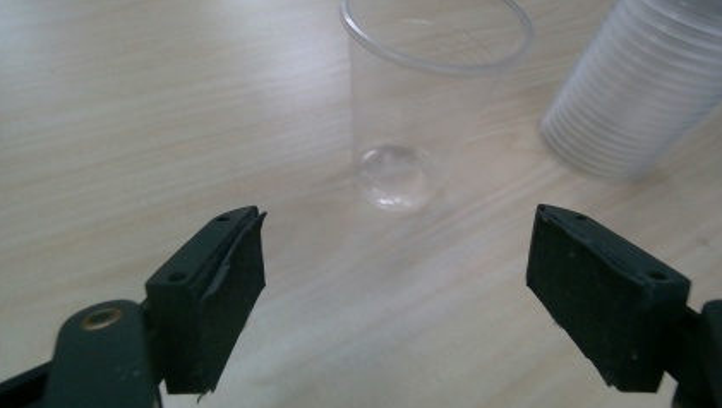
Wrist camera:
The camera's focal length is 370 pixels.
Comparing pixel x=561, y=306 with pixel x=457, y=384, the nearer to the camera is pixel x=561, y=306.
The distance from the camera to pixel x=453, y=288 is 17.6 cm.
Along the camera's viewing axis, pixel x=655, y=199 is 22.1 cm out.
